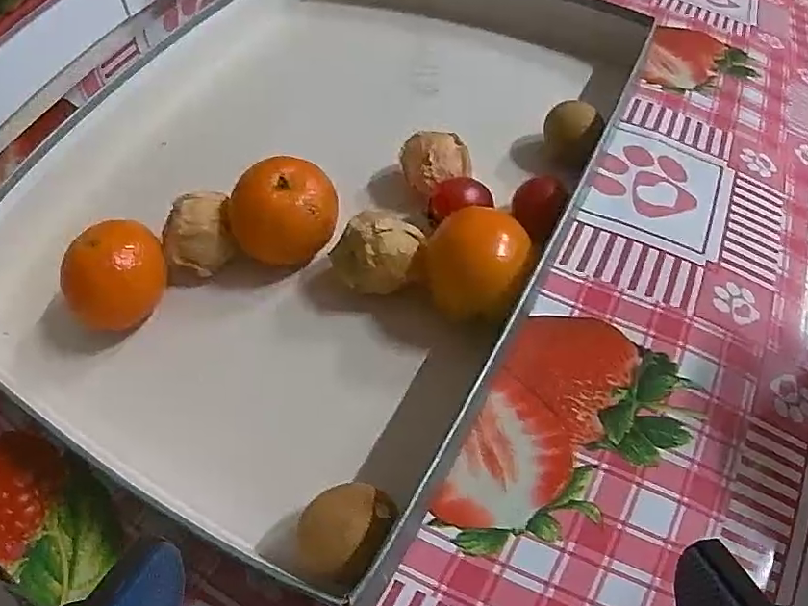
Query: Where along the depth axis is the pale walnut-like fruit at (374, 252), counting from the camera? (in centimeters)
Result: 17.9 centimeters.
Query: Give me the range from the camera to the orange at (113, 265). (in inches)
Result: 6.8 inches.
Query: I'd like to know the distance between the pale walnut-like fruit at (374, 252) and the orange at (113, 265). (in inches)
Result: 3.4 inches.
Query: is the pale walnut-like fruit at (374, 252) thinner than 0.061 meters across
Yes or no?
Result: Yes.
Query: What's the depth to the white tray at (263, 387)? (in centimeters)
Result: 18.3 centimeters.
